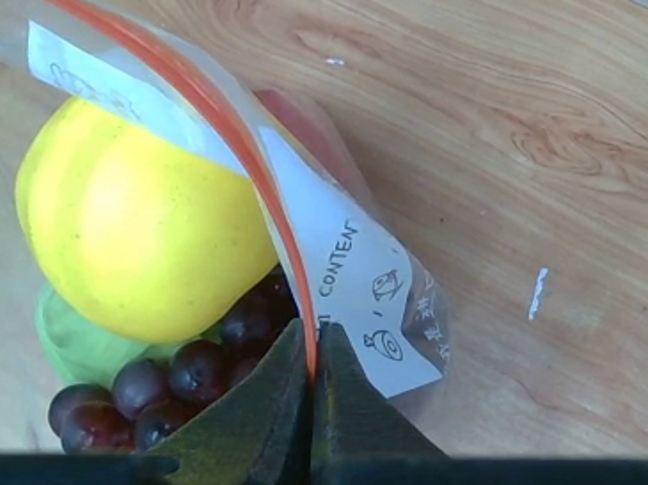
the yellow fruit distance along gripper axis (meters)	0.03
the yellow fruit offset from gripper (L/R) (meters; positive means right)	-0.04
